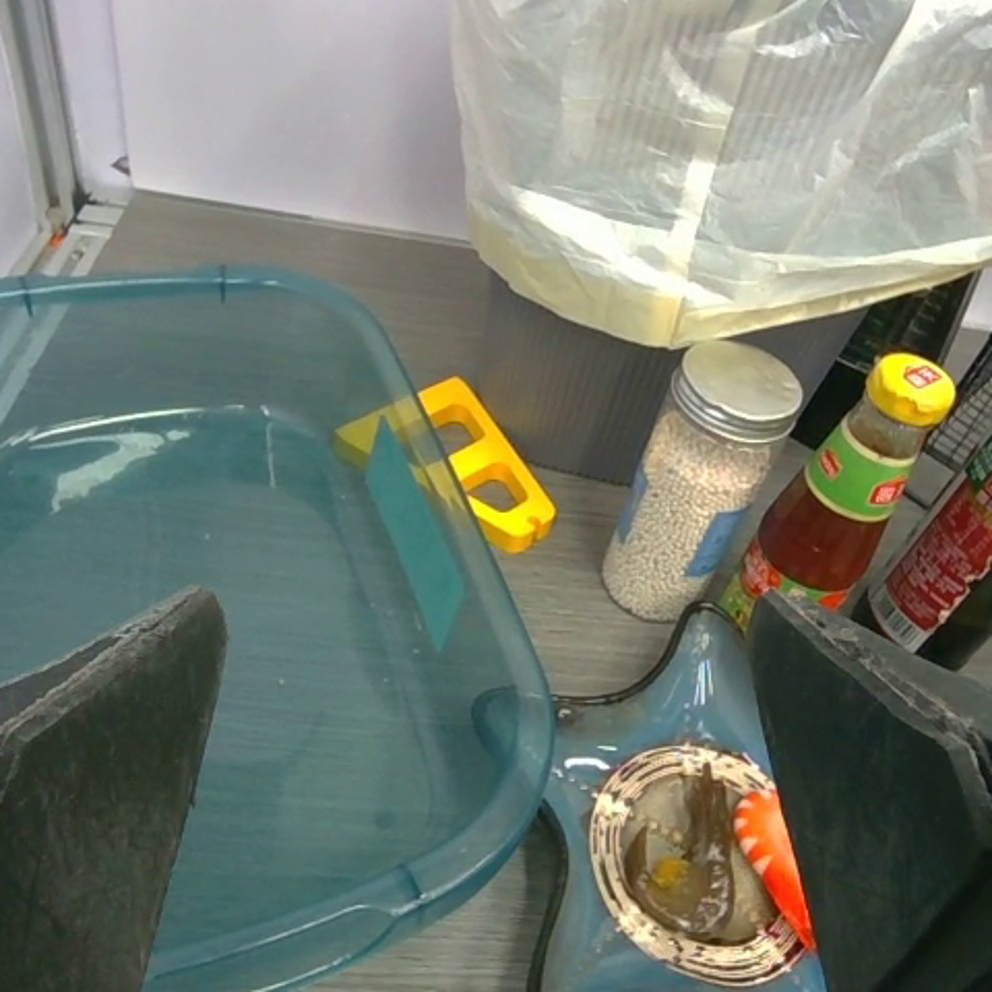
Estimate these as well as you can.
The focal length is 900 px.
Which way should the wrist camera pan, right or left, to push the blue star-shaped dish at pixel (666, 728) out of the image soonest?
Left.
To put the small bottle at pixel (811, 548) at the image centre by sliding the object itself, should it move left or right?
Left.
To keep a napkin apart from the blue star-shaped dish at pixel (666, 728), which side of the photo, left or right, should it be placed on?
Left.
